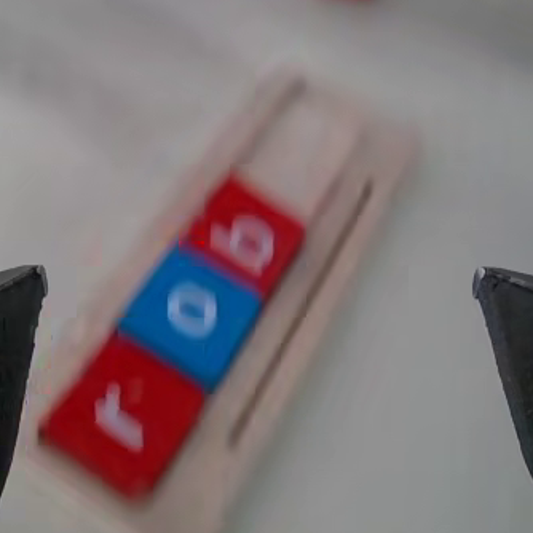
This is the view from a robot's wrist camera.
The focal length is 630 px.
Planning a pinch grasp on the blue tile at (x=192, y=313): how wide is it in inches? Digits only.
1.3
I want to know how far the blue tile at (x=192, y=313) is from the camera. [inches] Digits only.
7.1
Am I right that the red tile at (x=125, y=420) is wider than 2 inches? True or false?
false
How far does the camera sit from the red tile at (x=125, y=420) in inches? Digits only.
6.4
Checking: how far is the red tile at (x=125, y=420) from the blue tile at (x=192, y=313) in inches? Digits only.
1.4
